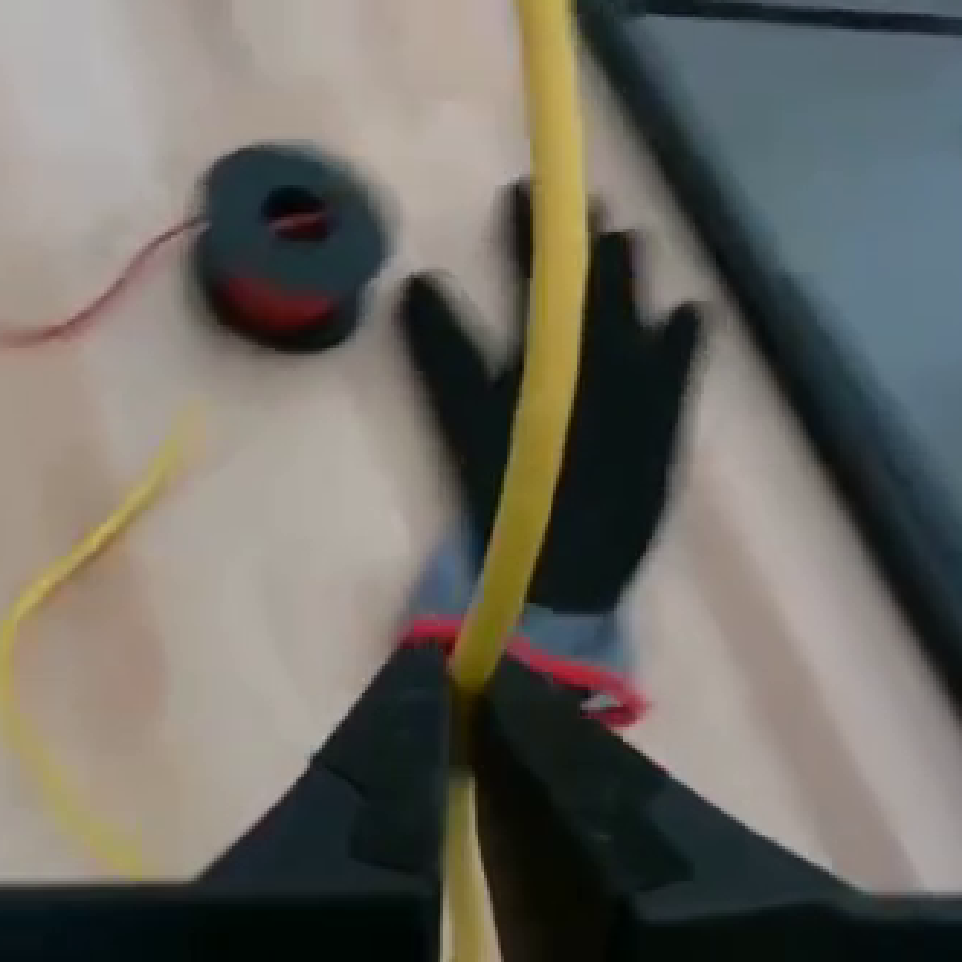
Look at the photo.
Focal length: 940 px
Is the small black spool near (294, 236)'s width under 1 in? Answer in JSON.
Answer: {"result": false}
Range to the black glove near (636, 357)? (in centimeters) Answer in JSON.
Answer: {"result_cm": 35}
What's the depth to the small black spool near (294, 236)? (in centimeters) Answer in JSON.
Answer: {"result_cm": 32}
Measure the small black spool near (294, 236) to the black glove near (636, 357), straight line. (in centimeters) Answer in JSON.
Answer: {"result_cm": 14}
